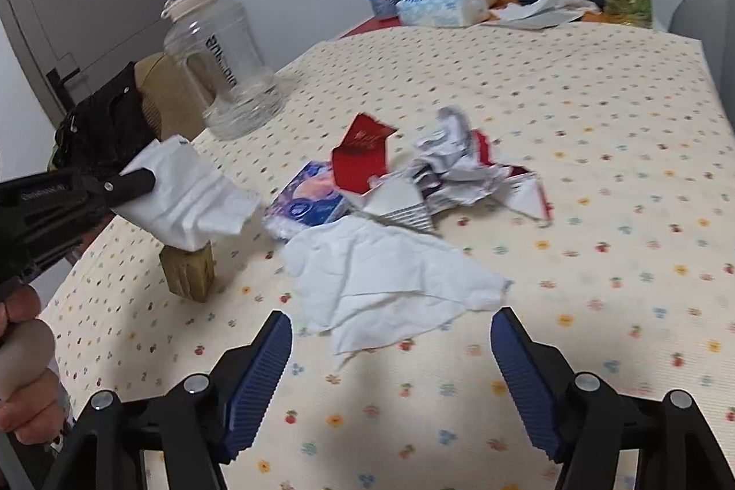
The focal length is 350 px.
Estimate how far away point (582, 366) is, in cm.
13.9
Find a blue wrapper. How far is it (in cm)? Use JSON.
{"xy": [305, 203], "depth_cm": 25.0}
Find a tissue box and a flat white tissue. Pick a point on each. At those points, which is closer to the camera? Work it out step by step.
Tissue box: pixel (441, 2), depth ≈ 49.2 cm
Flat white tissue: pixel (390, 280), depth ≈ 17.6 cm
Compare the depths: 17.6 < 49.2
Closer: flat white tissue
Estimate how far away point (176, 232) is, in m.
0.207
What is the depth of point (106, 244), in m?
0.354
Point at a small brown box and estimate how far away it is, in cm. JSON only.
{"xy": [192, 275], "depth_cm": 22.1}
